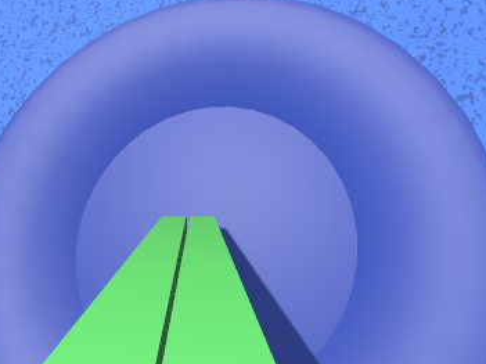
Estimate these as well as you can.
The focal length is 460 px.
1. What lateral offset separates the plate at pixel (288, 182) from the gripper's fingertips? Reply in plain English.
The side-to-side move that centers the gripper on the plate is 0.027 meters to the right.
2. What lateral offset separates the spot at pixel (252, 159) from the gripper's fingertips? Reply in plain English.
The side-to-side move that centers the gripper on the spot at pixel (252, 159) is 0.018 meters to the right.
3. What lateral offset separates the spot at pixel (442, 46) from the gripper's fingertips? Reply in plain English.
The side-to-side move that centers the gripper on the spot at pixel (442, 46) is 0.072 meters to the right.
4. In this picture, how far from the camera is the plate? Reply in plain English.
The plate sits 0.125 meters from the camera.
